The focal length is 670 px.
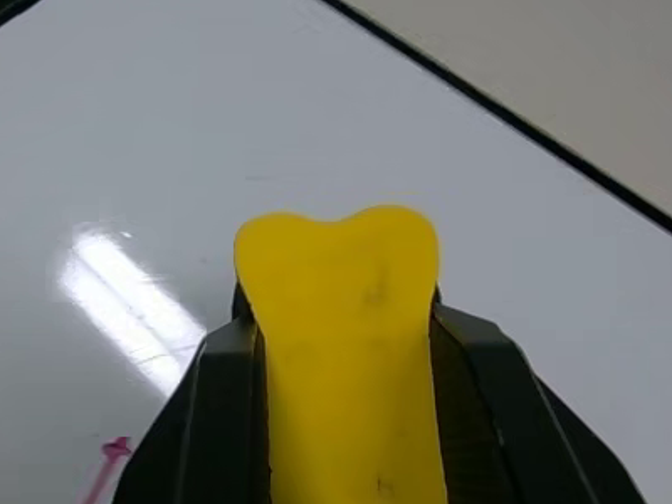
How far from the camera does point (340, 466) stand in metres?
0.088

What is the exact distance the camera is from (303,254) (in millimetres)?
105

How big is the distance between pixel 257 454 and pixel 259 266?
3.8 cm

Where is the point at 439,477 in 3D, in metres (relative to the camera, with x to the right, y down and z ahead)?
(0.014, 0.030, 0.088)

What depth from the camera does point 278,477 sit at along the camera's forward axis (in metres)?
0.088

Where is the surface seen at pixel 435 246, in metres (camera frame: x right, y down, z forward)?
(0.016, -0.001, 0.107)

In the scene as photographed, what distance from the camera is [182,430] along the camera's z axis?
71mm

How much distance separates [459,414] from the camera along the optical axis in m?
0.082

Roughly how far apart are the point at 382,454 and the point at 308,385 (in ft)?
0.045

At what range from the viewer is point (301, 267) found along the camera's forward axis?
0.340ft

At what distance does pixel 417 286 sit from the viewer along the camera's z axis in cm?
10.3

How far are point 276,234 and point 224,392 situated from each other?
1.43 inches

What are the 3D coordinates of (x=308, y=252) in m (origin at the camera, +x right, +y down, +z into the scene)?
(-0.005, 0.000, 0.105)

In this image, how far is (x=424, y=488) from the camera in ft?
0.286

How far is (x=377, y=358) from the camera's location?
0.096 m
